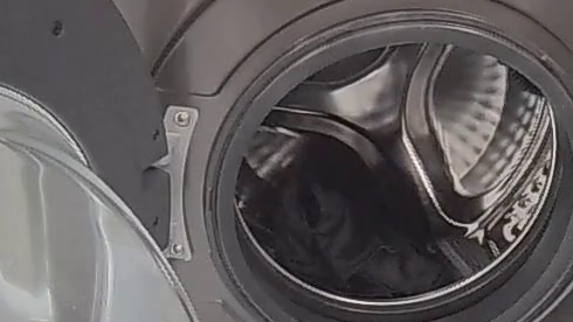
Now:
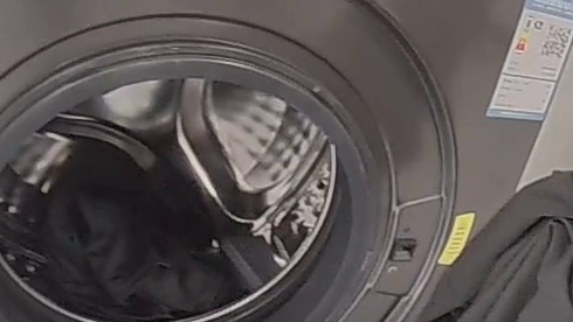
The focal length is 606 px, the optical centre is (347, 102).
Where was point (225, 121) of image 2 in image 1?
[446, 124]
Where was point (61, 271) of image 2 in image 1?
[289, 250]
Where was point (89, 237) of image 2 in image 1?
[318, 219]
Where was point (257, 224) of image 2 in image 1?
[471, 228]
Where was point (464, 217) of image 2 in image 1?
out of view
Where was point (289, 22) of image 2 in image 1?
out of view
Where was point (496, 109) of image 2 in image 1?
out of view
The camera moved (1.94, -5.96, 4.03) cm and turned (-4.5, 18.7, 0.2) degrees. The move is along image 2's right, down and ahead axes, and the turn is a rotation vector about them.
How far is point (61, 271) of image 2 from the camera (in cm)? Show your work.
In image 1: (289, 250)
Lens distortion: too large to triangulate
Depth ≈ 56.1 cm
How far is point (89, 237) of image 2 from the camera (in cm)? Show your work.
In image 1: (318, 219)
Lens distortion: too large to triangulate
Depth ≈ 58.1 cm
